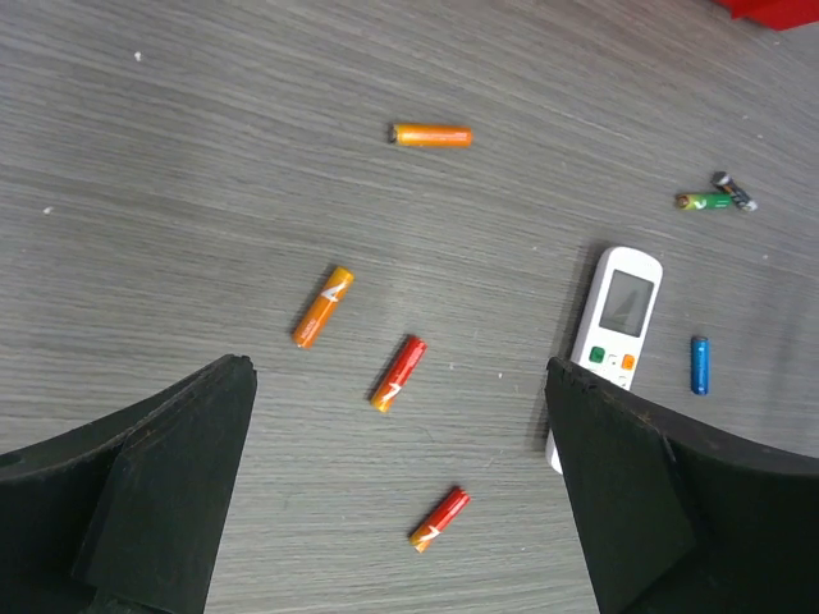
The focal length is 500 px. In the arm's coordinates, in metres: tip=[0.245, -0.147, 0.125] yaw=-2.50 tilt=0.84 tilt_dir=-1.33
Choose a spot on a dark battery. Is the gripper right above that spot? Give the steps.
Dark battery: pixel (700, 346)
Going straight down, the gripper lands at: (315, 324)
Error right in the picture ≈ 0.279 m
Error up in the picture ≈ -0.032 m
Picture right, in the arm's axes = (cos(yaw), sin(yaw)) = (cos(-2.50), sin(-2.50)) = (-0.801, -0.598)
Picture up, in the arm's axes = (-sin(yaw), cos(yaw)) = (0.598, -0.801)
Move = error right × picture right + error up × picture up = 0.279 × (-0.801, -0.598) + (-0.032) × (0.598, -0.801) = (-0.243, -0.141) m
Target = tip + move = (0.245, -0.147) + (-0.243, -0.141) = (0.002, -0.288) m
Length of the move = √((-0.243)² + (-0.141)²) = 0.281 m
Lined up (within 0.02 m)? 0.281 ≥ 0.02, so no
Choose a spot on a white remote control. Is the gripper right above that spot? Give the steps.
White remote control: pixel (618, 310)
Going straight down, the gripper lands at: (315, 324)
Error right in the picture ≈ 0.183 m
Error up in the picture ≈ -0.001 m
Picture right, in the arm's axes = (cos(yaw), sin(yaw)) = (cos(-2.50), sin(-2.50)) = (-0.801, -0.598)
Picture up, in the arm's axes = (-sin(yaw), cos(yaw)) = (0.598, -0.801)
Move = error right × picture right + error up × picture up = 0.183 × (-0.801, -0.598) + (-0.001) × (0.598, -0.801) = (-0.147, -0.109) m
Target = tip + move = (0.245, -0.147) + (-0.147, -0.109) = (0.098, -0.256) m
Length of the move = √((-0.147)² + (-0.109)²) = 0.183 m
Lined up (within 0.02 m)? 0.183 ≥ 0.02, so no
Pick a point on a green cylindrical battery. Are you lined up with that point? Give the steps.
Green cylindrical battery: pixel (686, 201)
Going straight down, the gripper lands at: (315, 324)
Error right in the picture ≈ 0.248 m
Error up in the picture ≈ 0.068 m
Picture right, in the arm's axes = (cos(yaw), sin(yaw)) = (cos(-2.50), sin(-2.50)) = (-0.801, -0.598)
Picture up, in the arm's axes = (-sin(yaw), cos(yaw)) = (0.598, -0.801)
Move = error right × picture right + error up × picture up = 0.248 × (-0.801, -0.598) + 0.068 × (0.598, -0.801) = (-0.158, -0.203) m
Target = tip + move = (0.245, -0.147) + (-0.158, -0.203) = (0.087, -0.350) m
Length of the move = √((-0.158)² + (-0.203)²) = 0.257 m
Lined up (within 0.02 m)? 0.257 ≥ 0.02, so no
